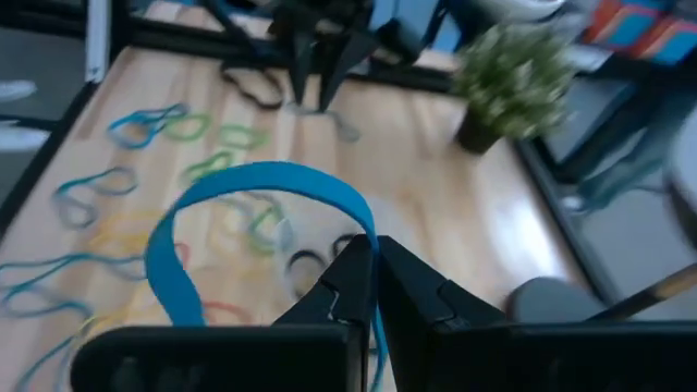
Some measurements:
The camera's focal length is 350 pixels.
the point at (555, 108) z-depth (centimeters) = 50.6
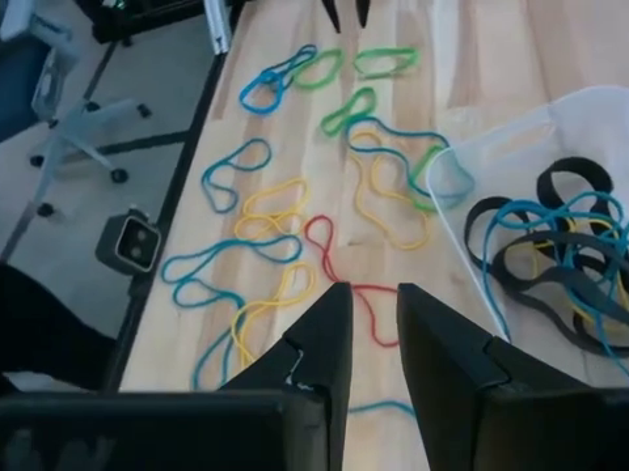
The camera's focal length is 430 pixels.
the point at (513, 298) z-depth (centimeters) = 28.4
